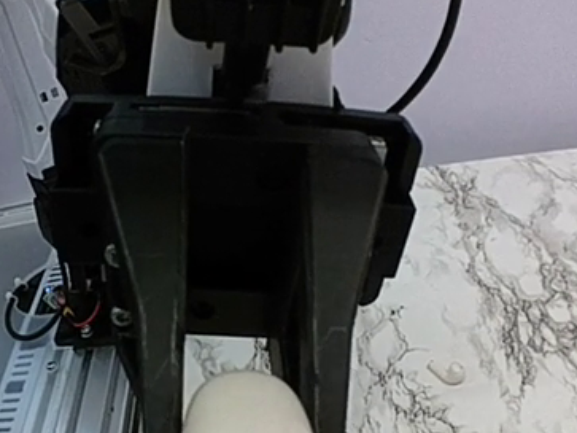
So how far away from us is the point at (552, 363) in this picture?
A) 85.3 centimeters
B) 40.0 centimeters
B) 40.0 centimeters
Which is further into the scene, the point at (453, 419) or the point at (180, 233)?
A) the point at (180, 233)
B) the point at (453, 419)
B) the point at (453, 419)
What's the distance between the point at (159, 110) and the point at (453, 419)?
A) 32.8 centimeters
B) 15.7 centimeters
A) 32.8 centimeters
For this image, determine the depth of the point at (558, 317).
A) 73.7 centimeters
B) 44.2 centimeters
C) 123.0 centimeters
B) 44.2 centimeters
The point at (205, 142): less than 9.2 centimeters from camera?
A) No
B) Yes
A) No
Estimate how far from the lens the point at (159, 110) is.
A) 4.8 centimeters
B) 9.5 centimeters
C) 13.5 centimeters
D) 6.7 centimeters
C) 13.5 centimeters
